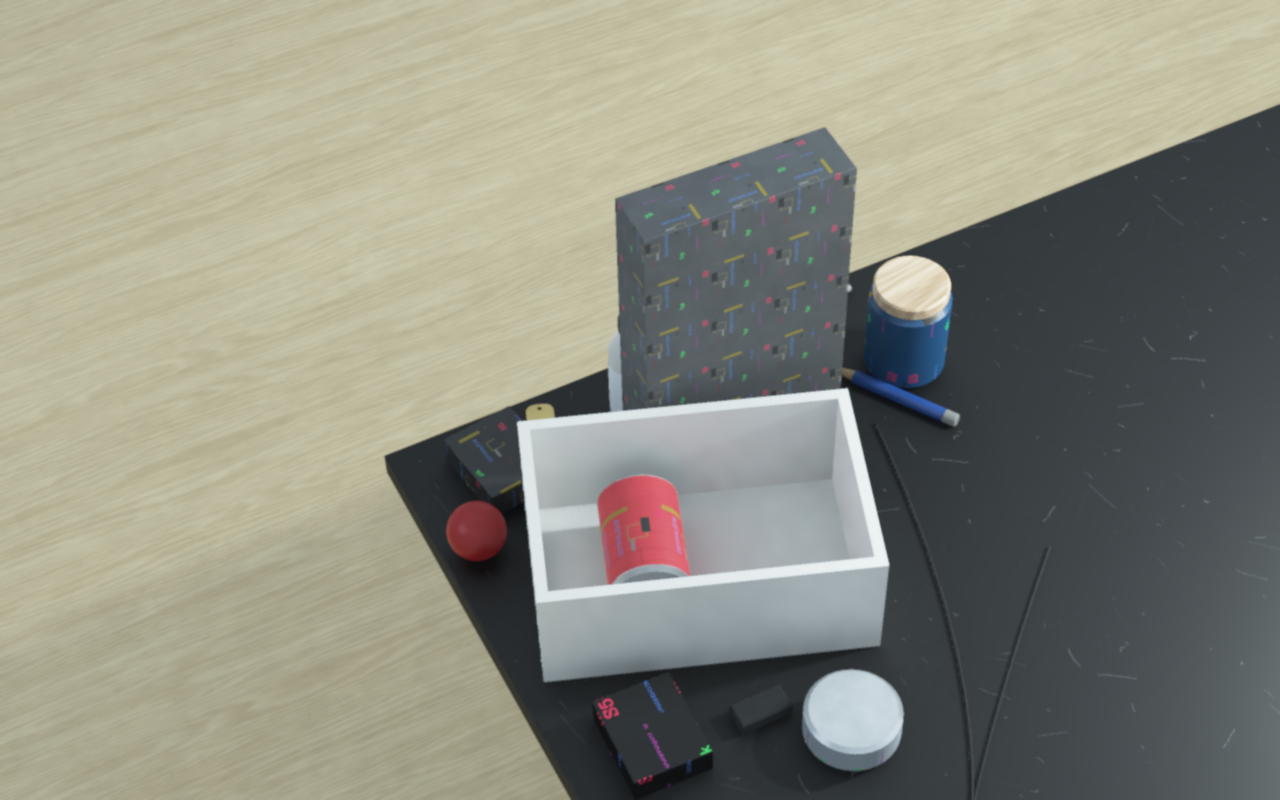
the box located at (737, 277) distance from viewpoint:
2.0 m
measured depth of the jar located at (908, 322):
2.1 m
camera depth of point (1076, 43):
3.7 m
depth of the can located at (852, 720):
1.9 m
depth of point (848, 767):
1.9 m
